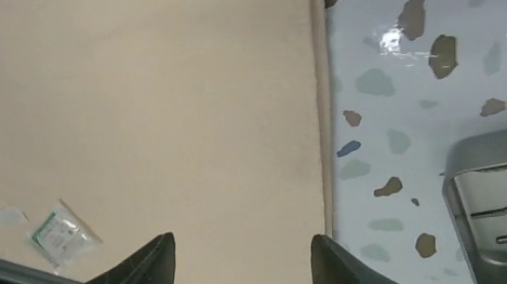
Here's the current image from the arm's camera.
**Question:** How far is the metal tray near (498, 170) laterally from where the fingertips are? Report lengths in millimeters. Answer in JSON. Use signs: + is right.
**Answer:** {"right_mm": 128}

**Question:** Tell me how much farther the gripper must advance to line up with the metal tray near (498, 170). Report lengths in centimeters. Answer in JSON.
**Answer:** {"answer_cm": 6.2}

